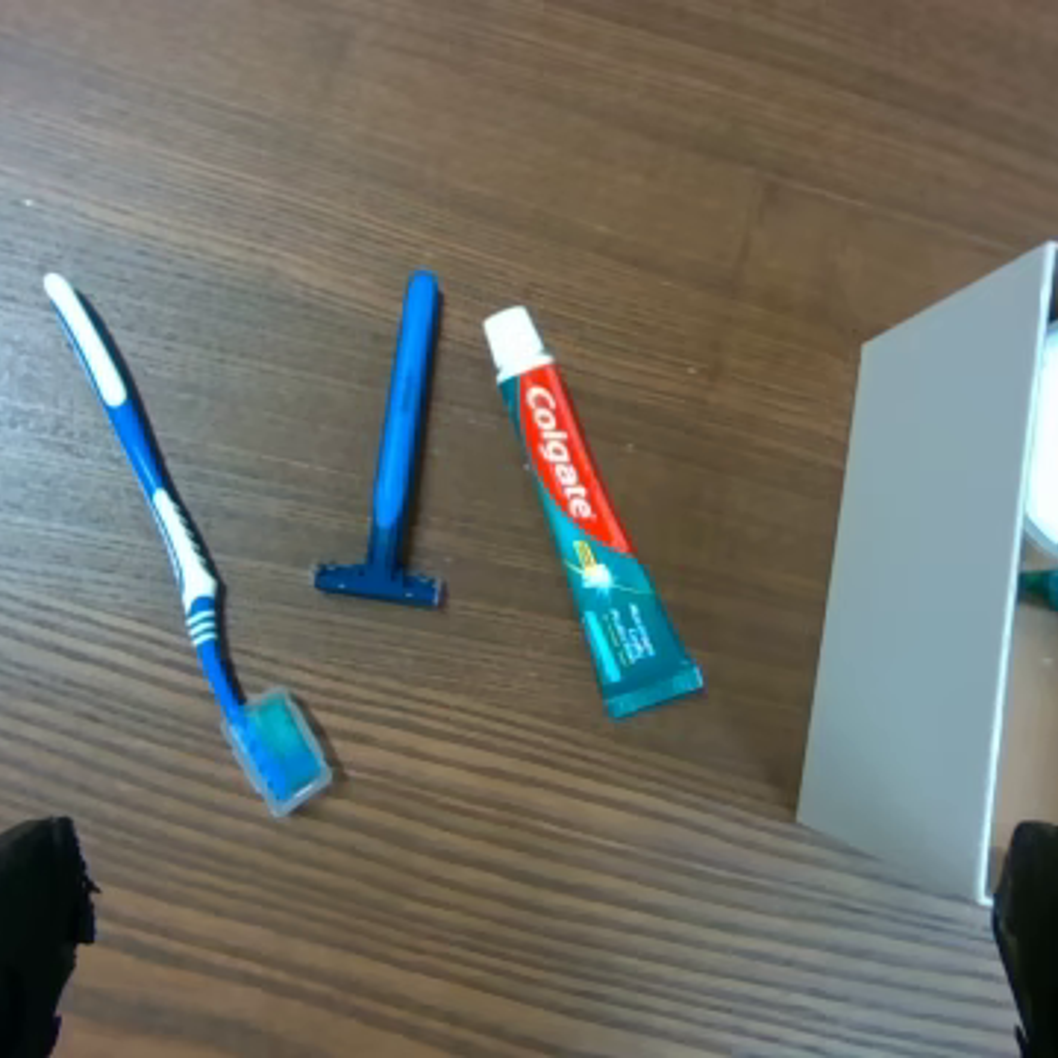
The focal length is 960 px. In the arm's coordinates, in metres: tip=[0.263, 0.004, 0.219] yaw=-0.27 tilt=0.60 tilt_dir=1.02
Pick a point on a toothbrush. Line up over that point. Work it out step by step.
Toothbrush: pixel (265, 730)
Going straight down, the gripper lands at: (414, 708)
Gap right in the picture ≈ -0.048 m
Gap up in the picture ≈ -0.006 m
Picture right, in the arm's axes = (cos(yaw), sin(yaw)) = (cos(-0.27), sin(-0.27)) = (0.964, -0.267)
Picture up, in the arm's axes = (-sin(yaw), cos(yaw)) = (0.267, 0.964)
Move = gap right × picture right + gap up × picture up = -0.048 × (0.964, -0.267) + (-0.006) × (0.267, 0.964) = (-0.048, 0.007) m
Target = tip + move = (0.263, 0.004) + (-0.048, 0.007) = (0.215, 0.011) m
Length of the move = √((-0.048)² + 0.007²) = 0.049 m
Lined up before moving (within 0.02 m)? 0.049 ≥ 0.02, so no
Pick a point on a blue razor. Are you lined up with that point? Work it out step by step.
Blue razor: pixel (377, 577)
Going straight down, the gripper lands at: (414, 708)
Gap right in the picture ≈ -0.014 m
Gap up in the picture ≈ 0.044 m
Picture right, in the arm's axes = (cos(yaw), sin(yaw)) = (cos(-0.27), sin(-0.27)) = (0.964, -0.267)
Picture up, in the arm's axes = (-sin(yaw), cos(yaw)) = (0.267, 0.964)
Move = gap right × picture right + gap up × picture up = -0.014 × (0.964, -0.267) + 0.044 × (0.267, 0.964) = (-0.002, 0.046) m
Target = tip + move = (0.263, 0.004) + (-0.002, 0.046) = (0.261, 0.050) m
Length of the move = √((-0.002)² + 0.046²) = 0.046 m
Lined up (within 0.02 m)? 0.046 ≥ 0.02, so no
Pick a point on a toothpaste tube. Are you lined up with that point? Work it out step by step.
Toothpaste tube: pixel (645, 665)
Going straight down, the gripper lands at: (414, 708)
Gap right in the picture ≈ 0.077 m
Gap up in the picture ≈ 0.015 m
Picture right, in the arm's axes = (cos(yaw), sin(yaw)) = (cos(-0.27), sin(-0.27)) = (0.964, -0.267)
Picture up, in the arm's axes = (-sin(yaw), cos(yaw)) = (0.267, 0.964)
Move = gap right × picture right + gap up × picture up = 0.077 × (0.964, -0.267) + 0.015 × (0.267, 0.964) = (0.078, -0.006) m
Target = tip + move = (0.263, 0.004) + (0.078, -0.006) = (0.341, -0.002) m
Length of the move = √(0.078² + (-0.006)²) = 0.078 m
Lined up (within 0.02 m)? 0.078 ≥ 0.02, so no
